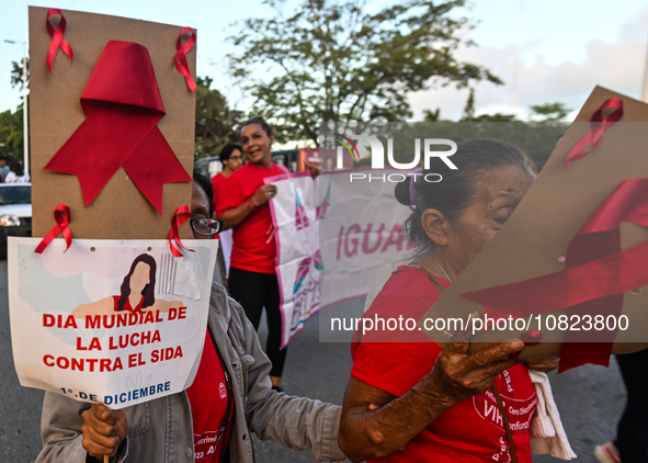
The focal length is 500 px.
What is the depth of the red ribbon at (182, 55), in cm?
105.1
